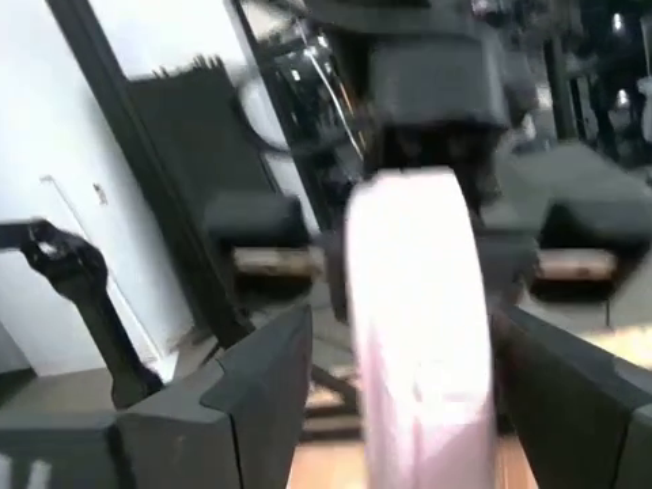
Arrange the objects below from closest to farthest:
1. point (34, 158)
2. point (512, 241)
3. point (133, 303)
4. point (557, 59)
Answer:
point (512, 241) < point (557, 59) < point (34, 158) < point (133, 303)

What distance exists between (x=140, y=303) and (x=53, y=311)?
0.807 meters

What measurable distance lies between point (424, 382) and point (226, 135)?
3.600 meters

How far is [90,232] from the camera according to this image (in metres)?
3.010

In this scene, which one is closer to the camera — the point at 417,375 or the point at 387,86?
the point at 417,375

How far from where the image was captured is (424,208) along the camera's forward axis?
100 mm

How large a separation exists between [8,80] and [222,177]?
52.97 inches

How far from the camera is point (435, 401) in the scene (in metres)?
0.083

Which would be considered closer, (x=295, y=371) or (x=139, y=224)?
(x=295, y=371)

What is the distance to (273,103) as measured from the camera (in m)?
3.700

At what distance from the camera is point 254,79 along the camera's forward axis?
361.6 cm

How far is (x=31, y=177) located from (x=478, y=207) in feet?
10.901

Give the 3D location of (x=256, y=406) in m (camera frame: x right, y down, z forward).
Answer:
(-0.010, 0.024, 0.066)

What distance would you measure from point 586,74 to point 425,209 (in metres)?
3.510

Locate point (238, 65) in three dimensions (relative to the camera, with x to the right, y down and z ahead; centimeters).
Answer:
(-68.8, -142.0, 356.6)

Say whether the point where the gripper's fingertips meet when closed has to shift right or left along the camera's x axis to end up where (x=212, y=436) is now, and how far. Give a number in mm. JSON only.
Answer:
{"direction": "left", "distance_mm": 33}

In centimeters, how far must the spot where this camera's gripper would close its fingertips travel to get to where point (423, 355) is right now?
2.4

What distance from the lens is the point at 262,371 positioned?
70 mm

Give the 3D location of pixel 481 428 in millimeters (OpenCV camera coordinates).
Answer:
(30, 36, 83)

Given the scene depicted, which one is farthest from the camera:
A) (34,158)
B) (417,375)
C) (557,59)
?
(34,158)

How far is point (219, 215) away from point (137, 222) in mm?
3328

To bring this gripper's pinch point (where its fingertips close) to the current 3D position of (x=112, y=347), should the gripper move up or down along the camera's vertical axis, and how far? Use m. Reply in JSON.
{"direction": "down", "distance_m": 0.142}

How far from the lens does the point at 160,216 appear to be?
0.627 metres

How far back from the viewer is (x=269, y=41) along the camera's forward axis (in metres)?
3.561

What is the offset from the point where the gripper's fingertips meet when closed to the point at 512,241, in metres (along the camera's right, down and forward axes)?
(0.055, -0.020, 0.062)

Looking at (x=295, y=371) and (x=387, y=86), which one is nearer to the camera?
(x=295, y=371)

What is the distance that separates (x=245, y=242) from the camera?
0.193 metres
